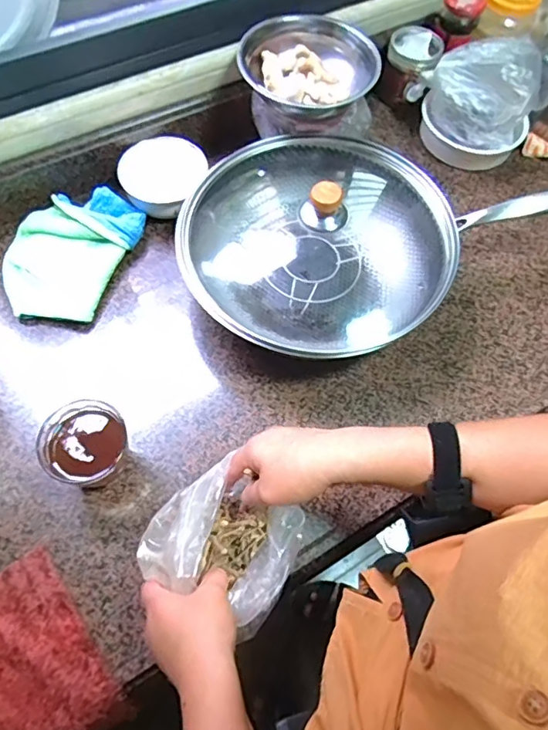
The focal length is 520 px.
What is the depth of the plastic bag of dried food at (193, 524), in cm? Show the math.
Edge pixels: (235, 452), (148, 581)
Actual span ≈ 15.5 cm
Apparent span = √((235 - 148)² + (581 - 452)²) = 156 px
Depth = focal length × actual span / apparent span = 520 × 15.5 / 156 = 51.7 cm
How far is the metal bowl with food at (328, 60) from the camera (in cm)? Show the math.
Edge pixels: (236, 65), (381, 65)
Actual span ≈ 19.9 cm
Apparent span = 381 - 236 = 145 px
Depth = focal length × actual span / apparent span = 520 × 19.9 / 145 = 71.4 cm
